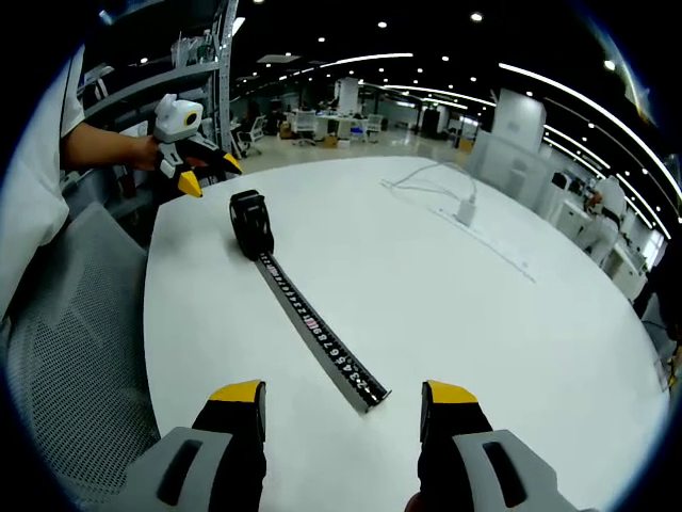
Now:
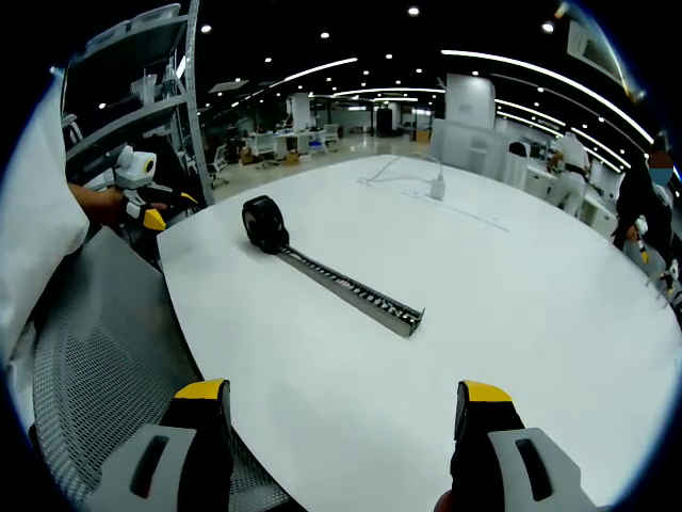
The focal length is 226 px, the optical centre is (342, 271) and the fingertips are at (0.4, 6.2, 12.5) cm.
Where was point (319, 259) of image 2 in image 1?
[295, 281]
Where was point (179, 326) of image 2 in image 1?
[142, 324]
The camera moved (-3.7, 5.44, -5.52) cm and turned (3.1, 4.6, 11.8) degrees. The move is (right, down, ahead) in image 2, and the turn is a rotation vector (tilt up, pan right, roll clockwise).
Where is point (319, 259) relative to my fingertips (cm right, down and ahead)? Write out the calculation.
In image 1: (295, 281)
Lens distortion: small
Corrected for the turn = (295, 281) rotated by (-3.1, -4.6, -11.8) degrees = (280, 305)
Parallax in y = 305 - 259 = 46 px
Pixels from centre = 305 - 271 = 34 px
Depth = (focal length * move down - pixels from centre * move ahead) / parallax = (226 * 5.44 - 34 * (-5.52)) / 46 = (1229.44 - (-187.68)) / 46 = 1417.12 / 46 = 30.8 cm
Right of the camera ~ -3.3 cm
Down from the camera ~ -1.6 cm
From the fingertips = (right, down, depth) - fingertips = (-3.3, -1.6, 30.8) - (0.4, 6.2, 12.5) = (-3.7, -7.8, 18.3) cm
Between the fingers? no
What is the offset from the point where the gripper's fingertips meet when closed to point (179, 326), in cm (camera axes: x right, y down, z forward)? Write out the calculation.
In image 1: (142, 324)
Lens distortion: too large to triangulate
Depth ~ 24.6 cm
Right of the camera ~ -22.5 cm
Down from the camera ~ 7.6 cm
From the fingertips = (right, down, depth) - fingertips = (-22.5, 7.6, 24.6) - (0.4, 6.2, 12.5) = (-22.9, 1.4, 12.1) cm
Between the fingers? no
